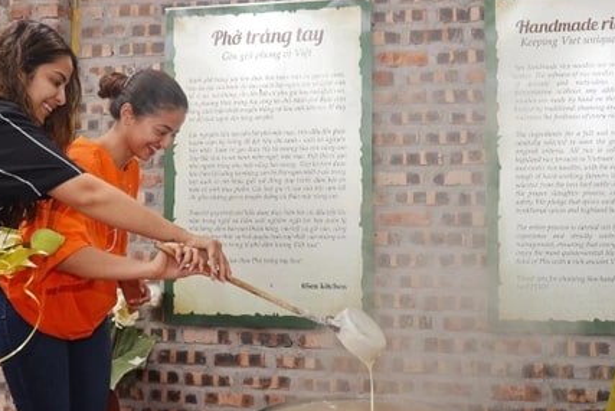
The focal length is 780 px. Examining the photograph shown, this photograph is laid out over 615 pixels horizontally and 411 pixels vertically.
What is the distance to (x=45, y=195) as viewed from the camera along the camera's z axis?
5.82 feet

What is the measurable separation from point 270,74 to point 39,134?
1.59 meters

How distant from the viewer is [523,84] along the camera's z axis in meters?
3.03

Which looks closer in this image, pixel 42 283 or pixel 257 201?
pixel 42 283

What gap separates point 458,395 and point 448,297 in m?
0.39

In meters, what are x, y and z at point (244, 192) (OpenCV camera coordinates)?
(-0.27, -0.05, 3.26)

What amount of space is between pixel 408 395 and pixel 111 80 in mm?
1680

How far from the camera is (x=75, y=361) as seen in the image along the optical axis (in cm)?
228

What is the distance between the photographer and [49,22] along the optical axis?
10.9 ft

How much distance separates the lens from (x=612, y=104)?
9.65 feet

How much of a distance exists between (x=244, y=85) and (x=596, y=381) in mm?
1846

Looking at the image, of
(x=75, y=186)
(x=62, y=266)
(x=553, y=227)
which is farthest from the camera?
(x=553, y=227)

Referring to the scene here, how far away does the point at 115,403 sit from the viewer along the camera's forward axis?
10.0 feet

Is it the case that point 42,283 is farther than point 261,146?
No

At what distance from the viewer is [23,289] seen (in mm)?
2117

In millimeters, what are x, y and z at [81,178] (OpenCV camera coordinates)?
(-521, -63, 1801)

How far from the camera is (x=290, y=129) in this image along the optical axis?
10.6ft

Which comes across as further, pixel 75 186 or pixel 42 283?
pixel 42 283

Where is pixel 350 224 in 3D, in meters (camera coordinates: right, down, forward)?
(0.18, 0.08, 3.16)

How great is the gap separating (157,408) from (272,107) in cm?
138

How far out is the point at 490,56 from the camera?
305 cm

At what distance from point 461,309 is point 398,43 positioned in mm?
1105

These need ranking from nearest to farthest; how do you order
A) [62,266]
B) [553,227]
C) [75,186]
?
1. [75,186]
2. [62,266]
3. [553,227]
